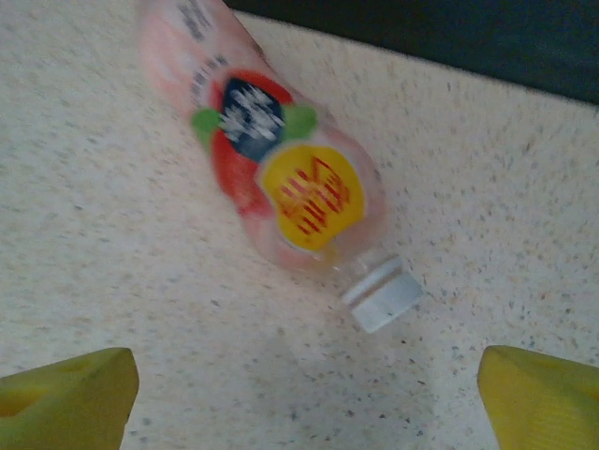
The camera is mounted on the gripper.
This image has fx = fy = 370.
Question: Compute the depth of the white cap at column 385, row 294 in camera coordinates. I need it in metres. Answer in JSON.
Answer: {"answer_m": 0.144}

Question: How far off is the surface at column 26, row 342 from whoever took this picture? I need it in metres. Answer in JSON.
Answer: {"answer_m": 0.211}

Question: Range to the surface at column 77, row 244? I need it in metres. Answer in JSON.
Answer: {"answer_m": 0.223}

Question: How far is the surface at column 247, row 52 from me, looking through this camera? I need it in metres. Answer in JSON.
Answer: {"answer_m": 0.178}

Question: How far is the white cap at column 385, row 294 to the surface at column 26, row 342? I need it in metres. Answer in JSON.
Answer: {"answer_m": 0.208}

